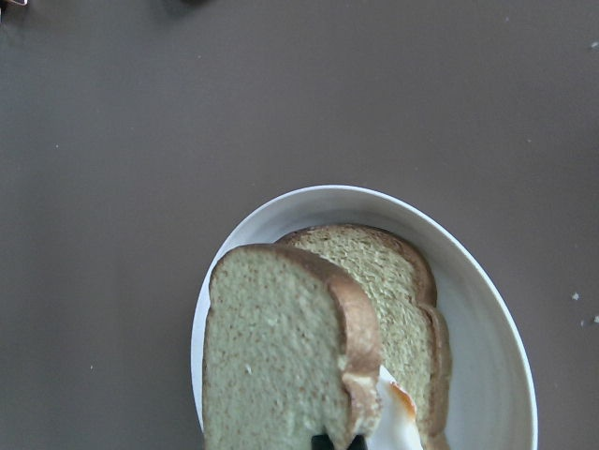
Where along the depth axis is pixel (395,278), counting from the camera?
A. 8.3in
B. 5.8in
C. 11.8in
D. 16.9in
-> A. 8.3in
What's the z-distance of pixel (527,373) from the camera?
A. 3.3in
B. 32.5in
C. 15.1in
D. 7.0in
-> D. 7.0in
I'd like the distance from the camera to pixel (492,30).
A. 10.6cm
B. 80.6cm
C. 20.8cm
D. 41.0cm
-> C. 20.8cm
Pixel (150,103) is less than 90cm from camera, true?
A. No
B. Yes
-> B. Yes
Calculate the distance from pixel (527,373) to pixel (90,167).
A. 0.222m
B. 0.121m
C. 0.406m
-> C. 0.406m
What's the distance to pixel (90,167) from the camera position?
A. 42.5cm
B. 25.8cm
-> A. 42.5cm
